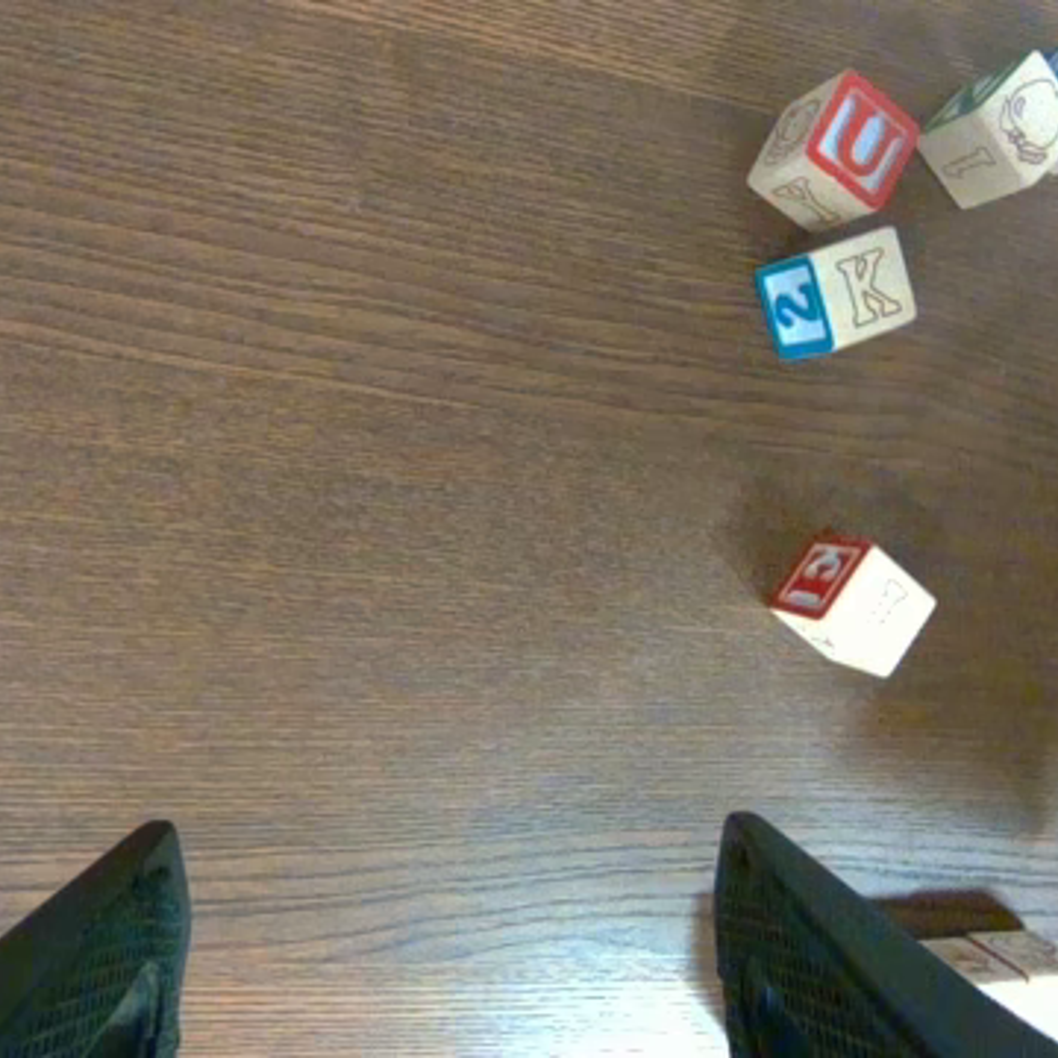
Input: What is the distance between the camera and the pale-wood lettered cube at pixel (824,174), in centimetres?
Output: Close to 27.7 centimetres.
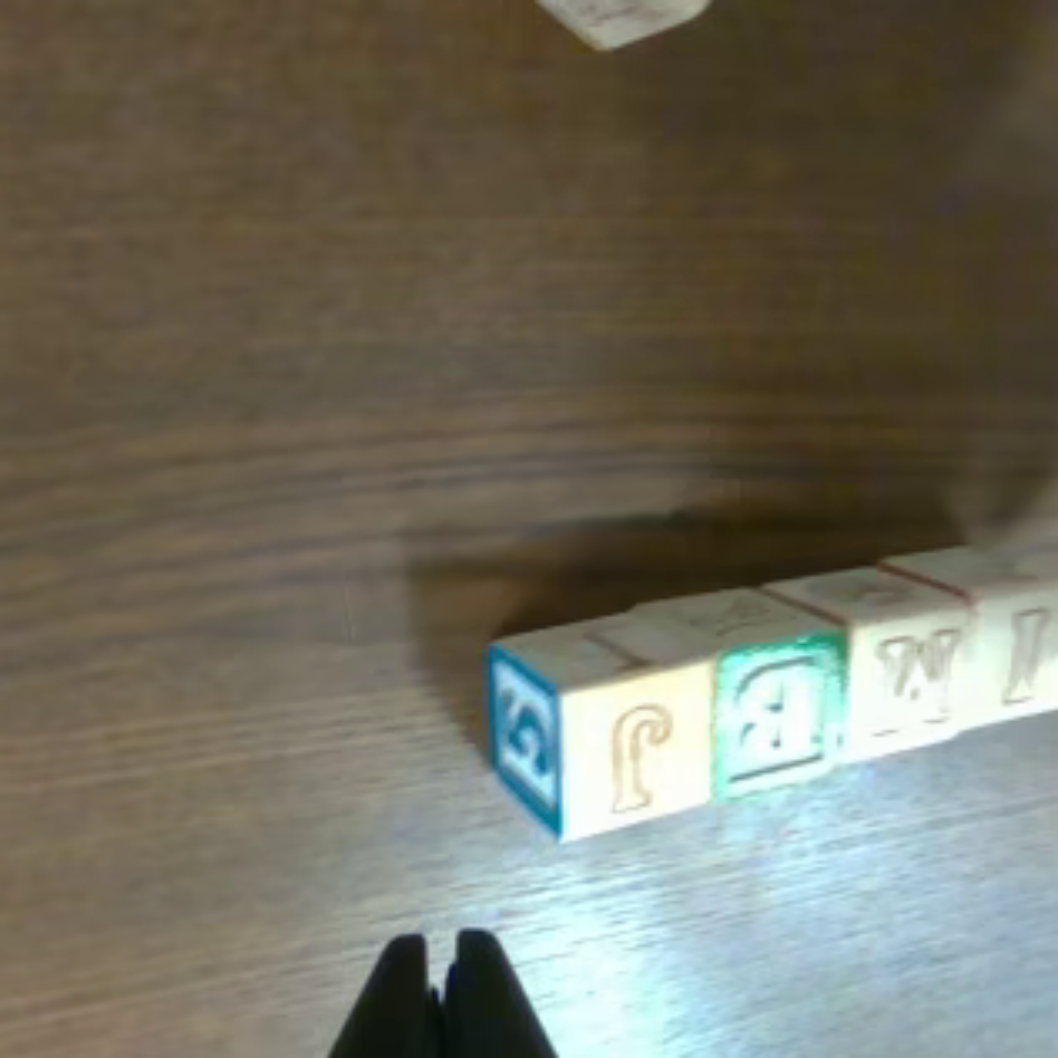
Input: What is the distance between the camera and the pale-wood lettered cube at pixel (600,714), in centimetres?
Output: Close to 18.5 centimetres.
